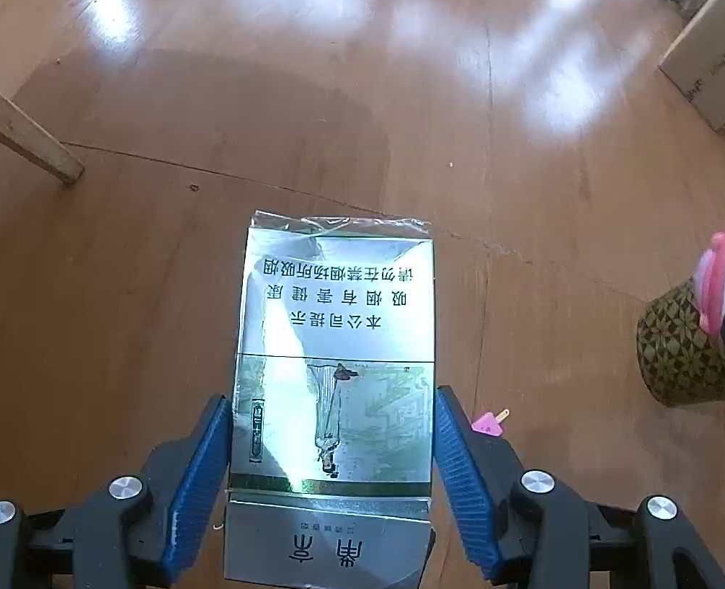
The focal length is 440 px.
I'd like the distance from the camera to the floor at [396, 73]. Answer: 26.5 in
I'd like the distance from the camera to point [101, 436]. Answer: 16.1 in
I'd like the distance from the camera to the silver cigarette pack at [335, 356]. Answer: 4.5 in
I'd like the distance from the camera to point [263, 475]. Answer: 4.1 in
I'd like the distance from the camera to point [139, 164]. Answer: 20.5 in
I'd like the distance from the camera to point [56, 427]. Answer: 15.6 in
